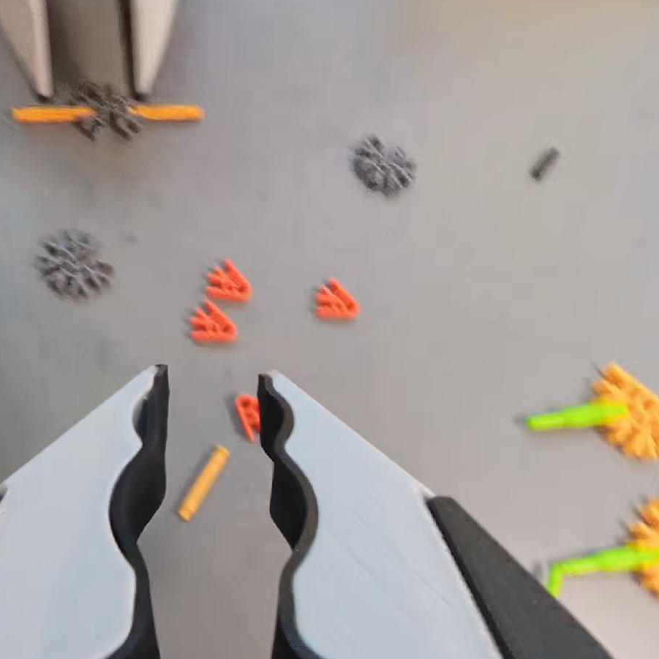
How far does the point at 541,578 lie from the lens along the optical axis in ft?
0.68

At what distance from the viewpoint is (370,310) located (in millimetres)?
220

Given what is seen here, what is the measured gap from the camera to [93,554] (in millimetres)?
75

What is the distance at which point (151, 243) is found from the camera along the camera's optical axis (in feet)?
0.66

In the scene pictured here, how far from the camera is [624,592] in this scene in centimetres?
21.4

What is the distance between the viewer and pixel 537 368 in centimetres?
23.5

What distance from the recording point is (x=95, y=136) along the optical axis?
8.18 inches

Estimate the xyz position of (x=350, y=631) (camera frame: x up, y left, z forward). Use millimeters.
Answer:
(-38, -3, 69)

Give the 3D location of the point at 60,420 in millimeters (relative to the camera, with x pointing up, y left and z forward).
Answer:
(-28, 85, 170)

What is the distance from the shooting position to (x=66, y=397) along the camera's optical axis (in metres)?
0.17

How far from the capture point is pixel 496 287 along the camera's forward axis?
9.49 inches
